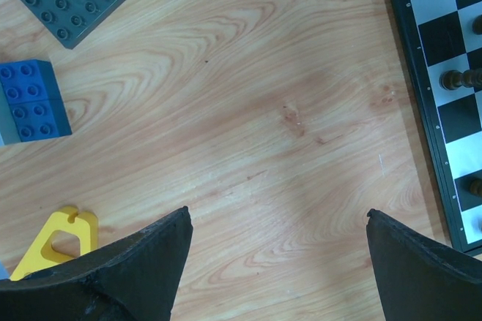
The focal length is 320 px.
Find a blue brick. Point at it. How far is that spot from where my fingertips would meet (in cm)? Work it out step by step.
Where the fingertips would meet: at (278, 215), depth ~ 14.9 cm
Blue brick: at (26, 76), depth ~ 25.5 cm
Forward = object depth - fingertip depth = 25.5 - 14.9 = 10.6 cm
Right of the fingertips ~ -20.6 cm
Down from the fingertips ~ -10.1 cm
Total distance = sqrt(forward**2 + right**2 + down**2) = sqrt(10.6**2 + (-20.6)**2 + (-10.1)**2) = 25.3 cm
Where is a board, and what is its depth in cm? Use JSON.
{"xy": [443, 47], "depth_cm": 26.8}
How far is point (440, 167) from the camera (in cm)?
29.4
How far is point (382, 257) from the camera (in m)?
0.128
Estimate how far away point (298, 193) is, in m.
0.313
